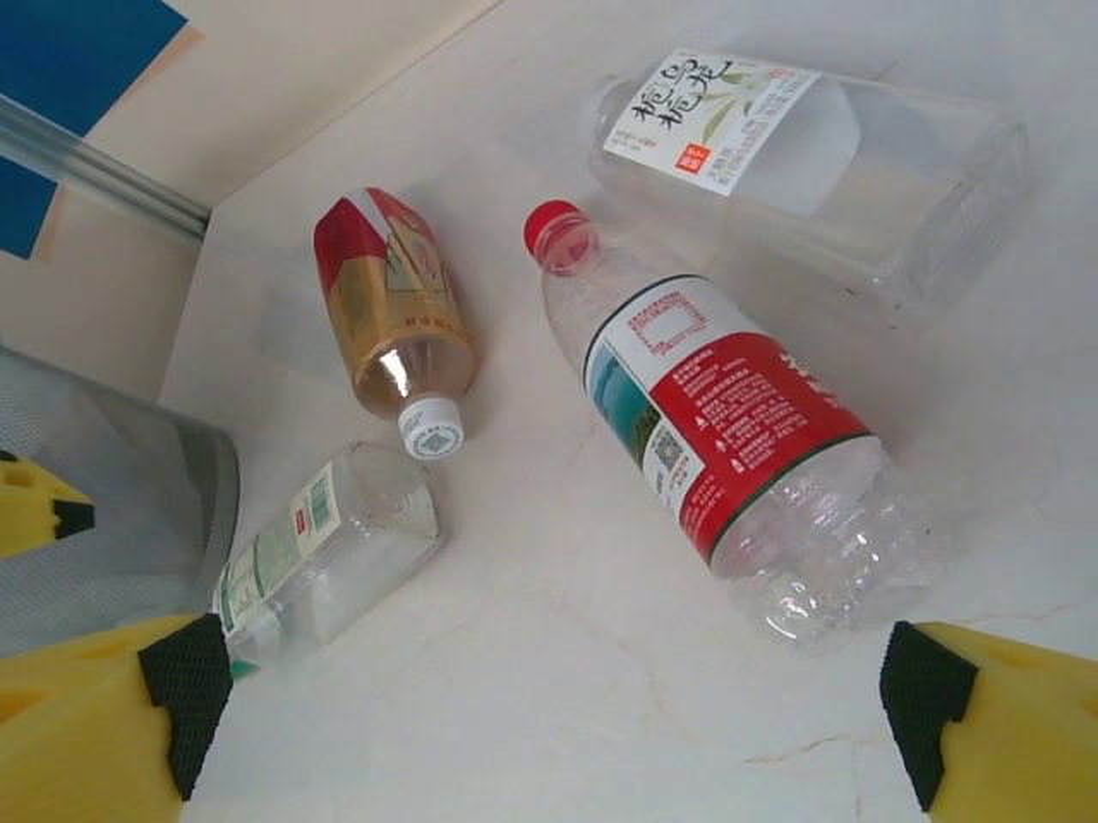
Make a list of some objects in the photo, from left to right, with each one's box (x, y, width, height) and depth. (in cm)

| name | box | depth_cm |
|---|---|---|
| gray mesh trash bin | [0, 346, 238, 311] | 47.9 |
| clear bottle with green label | [213, 442, 231, 230] | 30.7 |
| plastic bottle with red label | [525, 201, 417, 442] | 18.9 |

